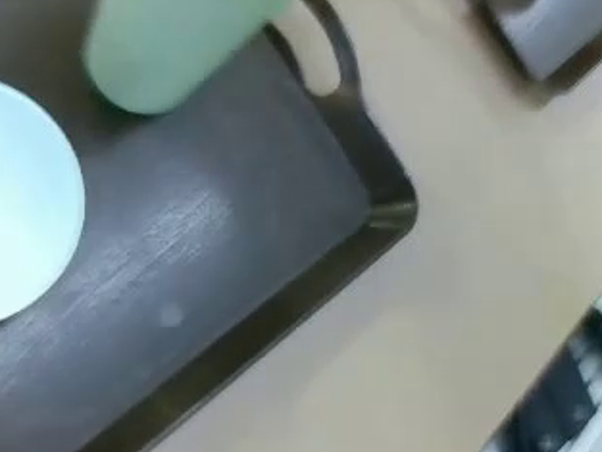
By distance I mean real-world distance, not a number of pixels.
The distance of the spot at pixel 93,147 from the spot at pixel 12,20 is about 89 millimeters.
The distance of the spot at pixel 447,322 from the spot at pixel 299,274 is about 151 millimeters.
Out of the spot at pixel 449,364 and the spot at pixel 93,147, closest to the camera is the spot at pixel 93,147.
